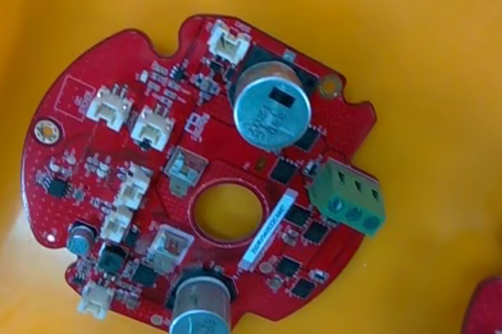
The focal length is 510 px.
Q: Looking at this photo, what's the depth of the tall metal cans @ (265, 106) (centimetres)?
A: Its depth is about 10 cm.
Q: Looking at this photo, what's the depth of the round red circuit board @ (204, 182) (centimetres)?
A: Its depth is about 13 cm.
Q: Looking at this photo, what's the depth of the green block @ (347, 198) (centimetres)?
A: Its depth is about 12 cm.
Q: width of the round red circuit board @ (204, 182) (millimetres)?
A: I'd put it at 82 mm.
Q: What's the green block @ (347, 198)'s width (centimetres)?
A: About 2 cm across.
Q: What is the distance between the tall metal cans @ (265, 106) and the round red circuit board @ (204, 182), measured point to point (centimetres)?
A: I get 3 cm.
